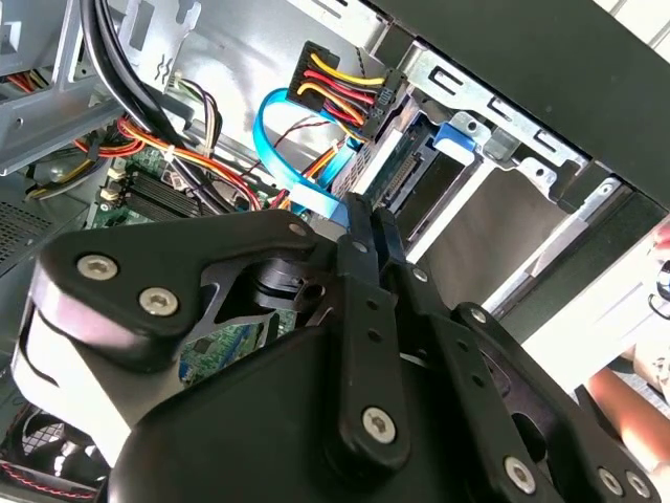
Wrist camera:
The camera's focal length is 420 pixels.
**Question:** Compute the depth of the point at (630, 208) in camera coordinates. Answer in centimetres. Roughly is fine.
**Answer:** About 16 cm from the camera.

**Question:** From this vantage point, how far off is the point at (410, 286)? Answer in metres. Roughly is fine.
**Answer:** Around 0.12 m.

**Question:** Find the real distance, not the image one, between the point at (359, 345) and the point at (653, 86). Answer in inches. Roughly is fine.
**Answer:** roughly 5 in

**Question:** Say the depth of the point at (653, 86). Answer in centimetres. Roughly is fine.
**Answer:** The depth is 14 cm.

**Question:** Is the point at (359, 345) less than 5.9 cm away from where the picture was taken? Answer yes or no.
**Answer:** No

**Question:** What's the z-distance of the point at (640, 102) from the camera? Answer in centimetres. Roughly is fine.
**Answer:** It's roughly 14 cm from the lens.

